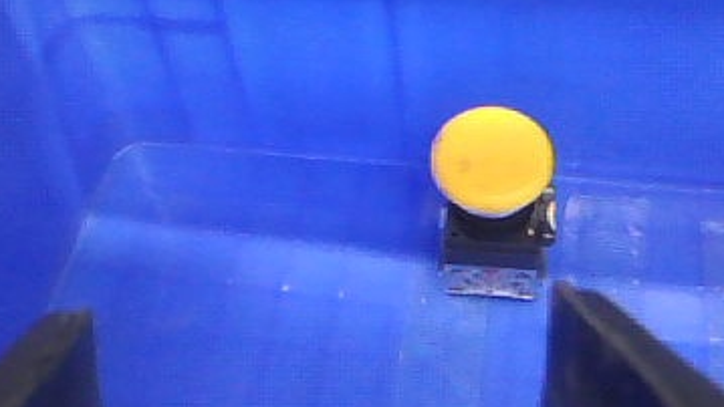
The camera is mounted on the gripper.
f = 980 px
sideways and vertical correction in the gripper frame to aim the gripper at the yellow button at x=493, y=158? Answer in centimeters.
right 5.7 cm; down 5.1 cm

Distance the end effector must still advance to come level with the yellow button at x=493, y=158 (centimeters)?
roughly 17.9 cm

